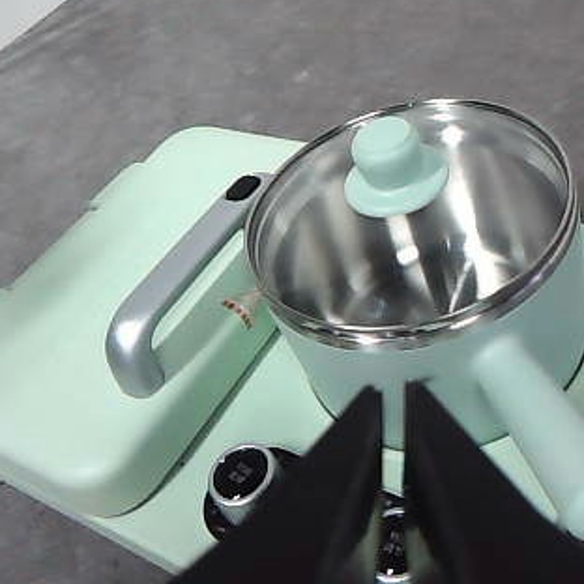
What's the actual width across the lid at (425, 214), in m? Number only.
0.103

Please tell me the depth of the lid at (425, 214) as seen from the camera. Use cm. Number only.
37.3

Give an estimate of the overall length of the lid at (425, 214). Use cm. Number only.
14.9

